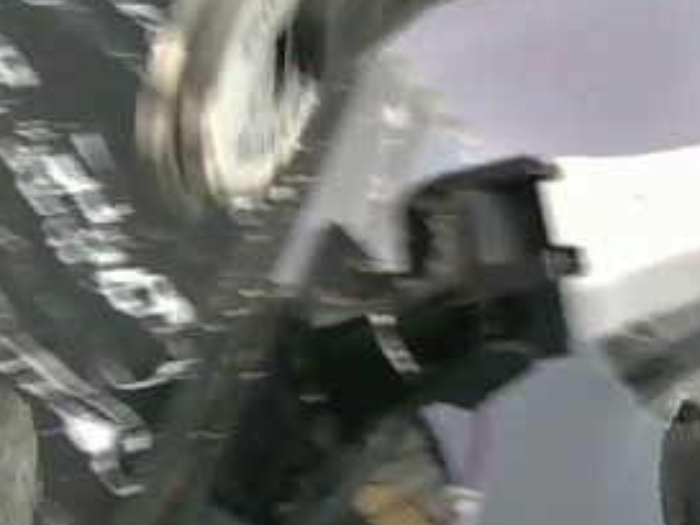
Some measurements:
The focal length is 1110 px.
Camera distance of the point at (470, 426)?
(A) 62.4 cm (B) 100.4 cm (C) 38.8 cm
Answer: A
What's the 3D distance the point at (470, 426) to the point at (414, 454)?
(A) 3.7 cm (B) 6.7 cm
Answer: B
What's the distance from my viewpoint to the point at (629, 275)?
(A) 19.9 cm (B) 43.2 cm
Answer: B
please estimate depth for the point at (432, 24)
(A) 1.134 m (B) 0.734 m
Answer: B
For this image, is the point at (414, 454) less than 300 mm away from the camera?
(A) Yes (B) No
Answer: B
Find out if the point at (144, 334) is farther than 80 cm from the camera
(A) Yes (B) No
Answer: B
